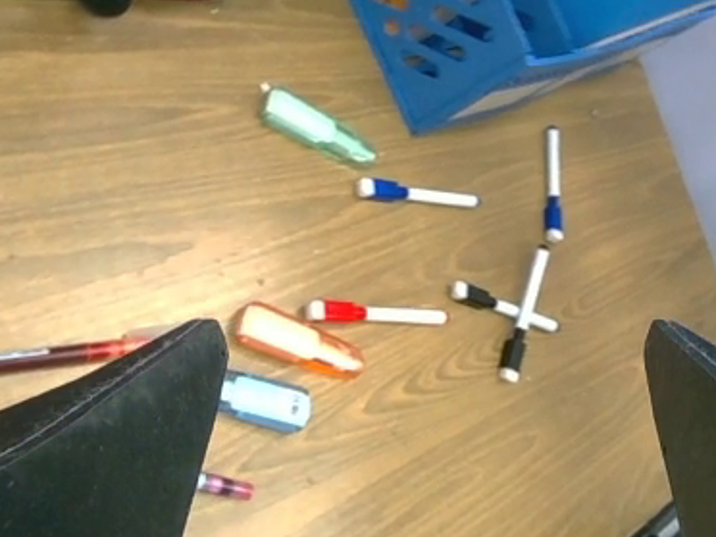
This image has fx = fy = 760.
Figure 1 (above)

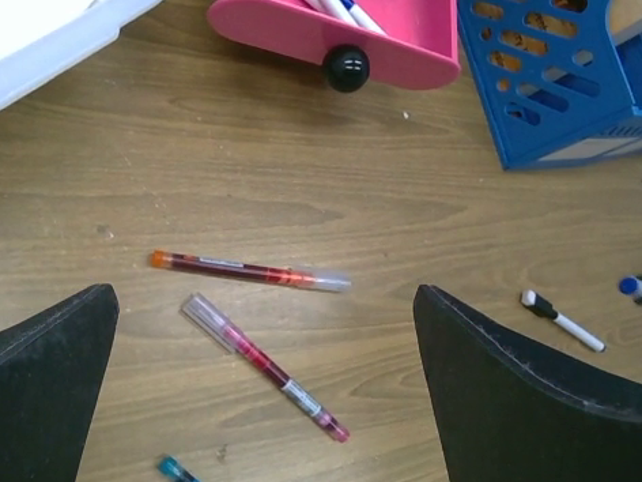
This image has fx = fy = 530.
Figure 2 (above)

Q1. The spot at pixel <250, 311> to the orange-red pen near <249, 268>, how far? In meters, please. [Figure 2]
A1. 0.028

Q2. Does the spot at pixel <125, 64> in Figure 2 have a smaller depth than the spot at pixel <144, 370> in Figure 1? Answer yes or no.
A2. no

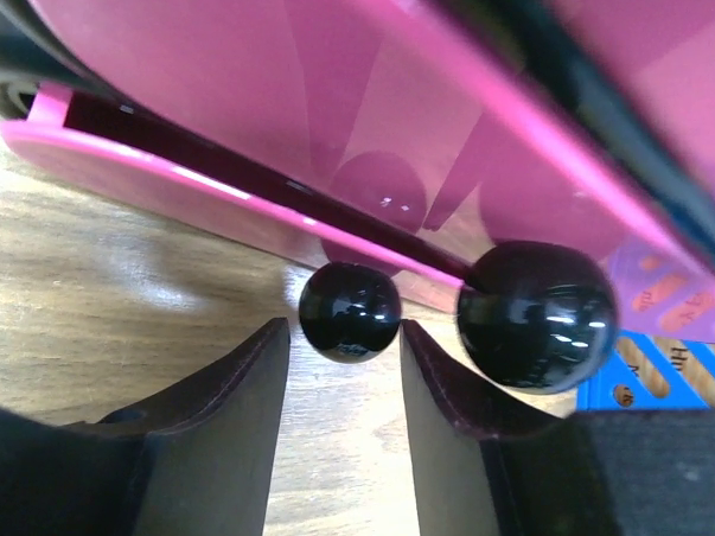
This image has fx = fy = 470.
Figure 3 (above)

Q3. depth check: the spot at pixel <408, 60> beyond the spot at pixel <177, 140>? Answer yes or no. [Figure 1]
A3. yes

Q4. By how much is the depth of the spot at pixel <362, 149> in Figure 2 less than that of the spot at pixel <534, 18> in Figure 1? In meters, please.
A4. 0.082

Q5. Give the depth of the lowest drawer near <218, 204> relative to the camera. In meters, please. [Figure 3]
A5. 0.098

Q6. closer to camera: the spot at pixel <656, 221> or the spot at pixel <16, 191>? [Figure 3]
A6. spot at pixel <656, 221>

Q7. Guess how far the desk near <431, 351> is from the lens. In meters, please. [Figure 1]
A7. 0.532

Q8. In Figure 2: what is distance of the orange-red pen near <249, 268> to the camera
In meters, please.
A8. 0.352

